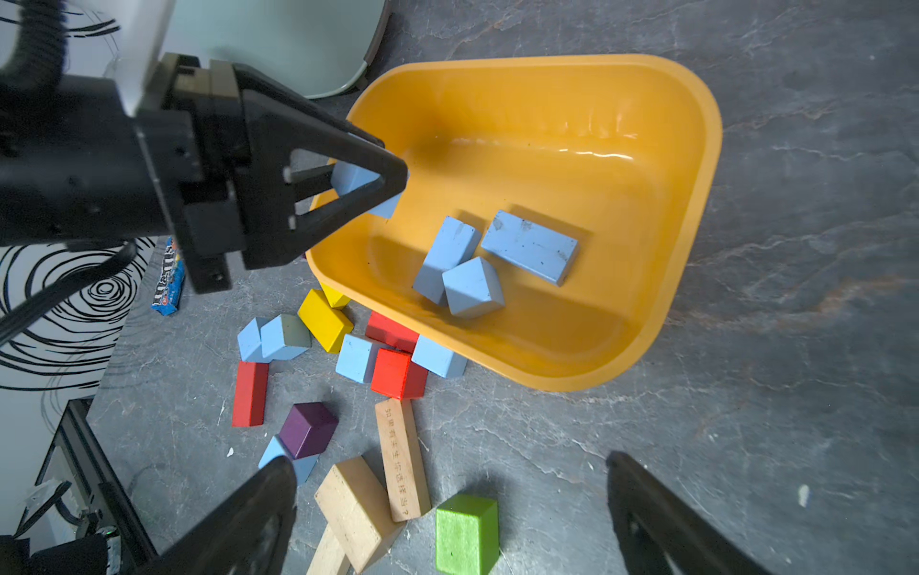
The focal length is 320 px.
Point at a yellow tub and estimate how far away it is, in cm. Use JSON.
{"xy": [582, 142], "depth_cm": 22.1}
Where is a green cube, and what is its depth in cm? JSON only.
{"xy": [467, 516], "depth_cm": 18.5}
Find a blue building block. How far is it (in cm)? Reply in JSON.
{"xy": [518, 240], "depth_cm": 21.9}
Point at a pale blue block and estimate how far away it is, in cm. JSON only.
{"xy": [470, 282], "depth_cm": 21.3}
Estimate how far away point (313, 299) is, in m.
0.31
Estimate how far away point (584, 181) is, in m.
0.22
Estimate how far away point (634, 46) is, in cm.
23.1
